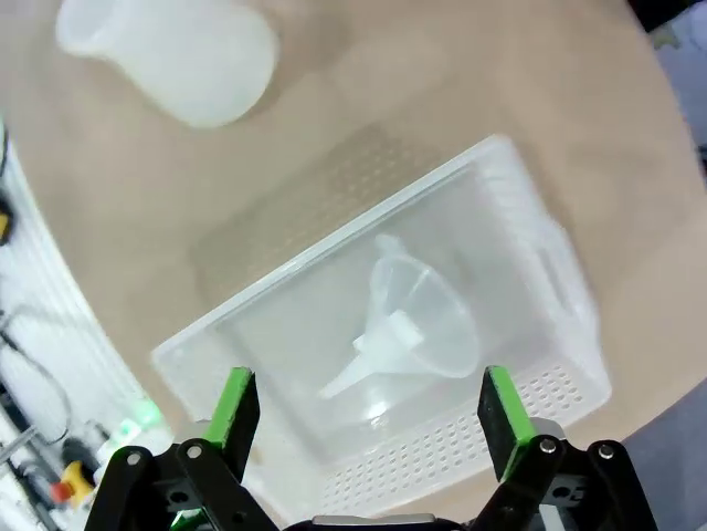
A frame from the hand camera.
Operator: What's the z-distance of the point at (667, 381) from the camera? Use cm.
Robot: It's roughly 32.2 cm from the lens.
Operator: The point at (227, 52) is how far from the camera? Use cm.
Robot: Approximately 22.0 cm.
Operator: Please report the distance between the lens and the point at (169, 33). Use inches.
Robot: Around 6.6 in.
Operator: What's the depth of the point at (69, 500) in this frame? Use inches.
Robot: Its depth is about 20.5 in.
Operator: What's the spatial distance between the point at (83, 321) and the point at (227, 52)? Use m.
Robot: Close to 0.505 m.
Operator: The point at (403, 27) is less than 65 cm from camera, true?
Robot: yes
